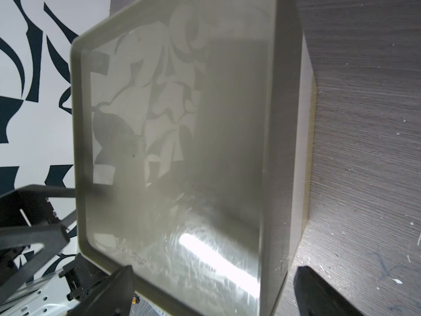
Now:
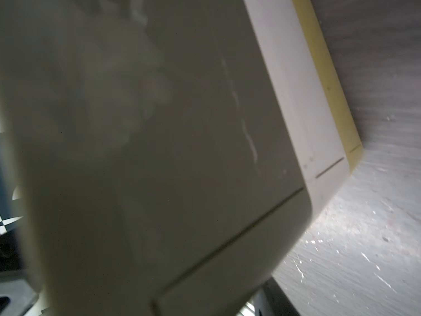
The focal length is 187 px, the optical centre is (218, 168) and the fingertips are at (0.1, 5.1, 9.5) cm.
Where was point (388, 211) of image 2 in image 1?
[341, 234]
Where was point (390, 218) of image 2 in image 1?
[341, 239]
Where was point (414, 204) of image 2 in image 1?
[357, 230]
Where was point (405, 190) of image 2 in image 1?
[353, 220]
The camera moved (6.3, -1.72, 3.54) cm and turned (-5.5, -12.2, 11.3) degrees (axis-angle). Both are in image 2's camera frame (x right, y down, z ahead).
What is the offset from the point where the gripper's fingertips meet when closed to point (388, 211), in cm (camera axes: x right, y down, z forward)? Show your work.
Match in image 1: (341, 234)
Lens distortion: small
Corrected for the turn = (341, 234) rotated by (5.5, 12.2, -11.3) degrees = (415, 192)
Parallax in x = 415 - 388 = 27 px
Pixels from centre = 415 - 218 = 197 px
Depth = (focal length * move right - pixels from centre * move ahead) / parallax = (187 * 6.3 - 197 * 3.54) / 27 = (1178.1 - 697.38) / 27 = 480.72 / 27 = 17.8 cm
Right of the camera ~ 16.2 cm
Down from the camera ~ 3.9 cm
Offset = (right, down, depth) - fingertips = (16.2, 3.9, 17.8) - (0.1, 5.1, 9.5) = (16.1, -1.2, 8.3) cm
Is that point where the fingertips would close? no
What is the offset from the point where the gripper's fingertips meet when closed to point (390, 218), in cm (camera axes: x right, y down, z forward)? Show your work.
Match in image 1: (341, 239)
Lens distortion: small
Corrected for the turn = (341, 239) rotated by (5.5, 12.2, -11.3) degrees = (416, 197)
Parallax in x = 416 - 390 = 26 px
Pixels from centre = 416 - 218 = 198 px
Depth = (focal length * move right - pixels from centre * move ahead) / parallax = (187 * 6.3 - 198 * 3.54) / 26 = (1178.1 - 700.92) / 26 = 477.18 / 26 = 18.4 cm
Right of the camera ~ 16.9 cm
Down from the camera ~ 4.6 cm
Offset = (right, down, depth) - fingertips = (16.9, 4.6, 18.4) - (0.1, 5.1, 9.5) = (16.8, -0.5, 8.9) cm
Is that point where the fingertips would close? no
